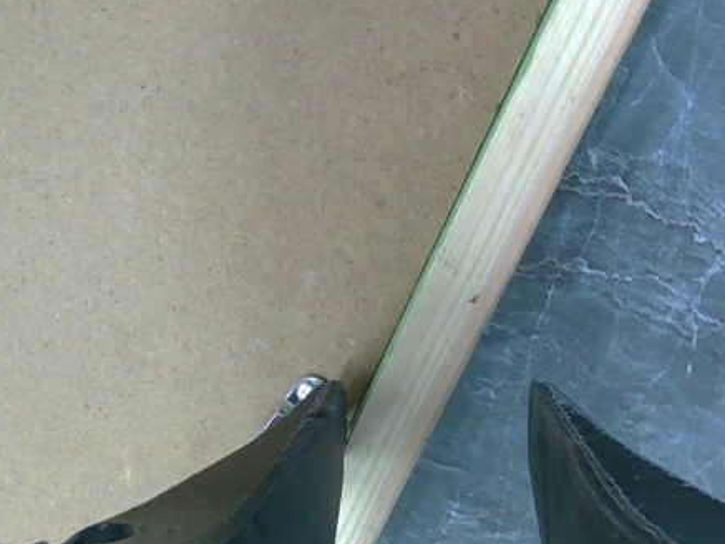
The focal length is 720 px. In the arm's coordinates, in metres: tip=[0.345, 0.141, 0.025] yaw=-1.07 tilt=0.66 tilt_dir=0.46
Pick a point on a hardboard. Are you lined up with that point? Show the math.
Hardboard: pixel (116, 125)
Spot straight below the gripper: (437, 396)
Offset right in the picture ≈ -0.063 m
Offset up in the picture ≈ 0.055 m
Picture right, in the arm's axes = (cos(yaw), sin(yaw)) = (cos(-1.07), sin(-1.07)) = (0.480, -0.877)
Picture up, in the arm's axes = (-sin(yaw), cos(yaw)) = (0.877, 0.480)
Move = offset right × picture right + offset up × picture up = -0.063 × (0.480, -0.877) + 0.055 × (0.877, 0.480) = (0.018, 0.082) m
New position = tip + move = (0.345, 0.141) + (0.018, 0.082) = (0.363, 0.223) m
Length of the move = √(0.018² + 0.082²) = 0.084 m
Lined up (within 0.02 m)? 0.084 ≥ 0.02, so no
